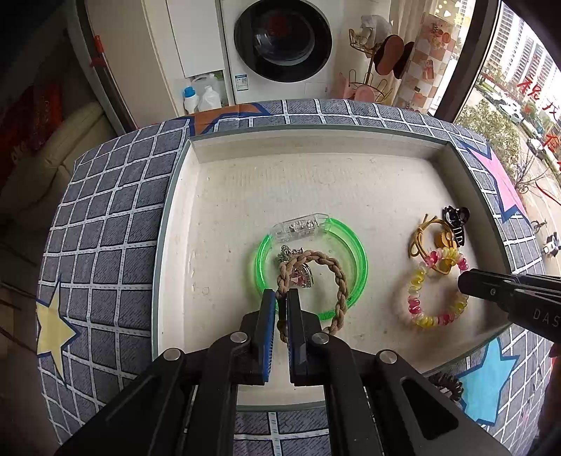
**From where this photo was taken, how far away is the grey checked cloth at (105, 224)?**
180 mm

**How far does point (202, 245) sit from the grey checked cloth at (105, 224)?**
135 mm

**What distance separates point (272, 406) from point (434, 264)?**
152 mm

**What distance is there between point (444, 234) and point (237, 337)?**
188 mm

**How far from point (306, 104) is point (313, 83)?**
1099 mm

